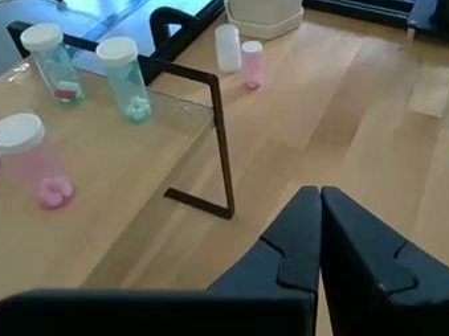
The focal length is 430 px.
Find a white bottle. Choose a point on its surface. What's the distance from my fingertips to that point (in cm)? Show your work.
Where the fingertips would meet: at (320, 210), depth ≈ 11.0 cm
White bottle: at (228, 46), depth ≈ 59.1 cm
Ahead = object depth - fingertip depth = 59.1 - 11.0 = 48.1 cm
Right of the fingertips ≈ -8.2 cm
Down from the fingertips ≈ -14.1 cm
Distance = sqrt(ahead^2 + right^2 + down^2) = sqrt(48.1^2 + (-8.2)^2 + (-14.1)^2) = 50.8 cm
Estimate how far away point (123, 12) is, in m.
2.43
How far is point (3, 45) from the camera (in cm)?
216.6
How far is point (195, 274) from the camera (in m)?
0.40
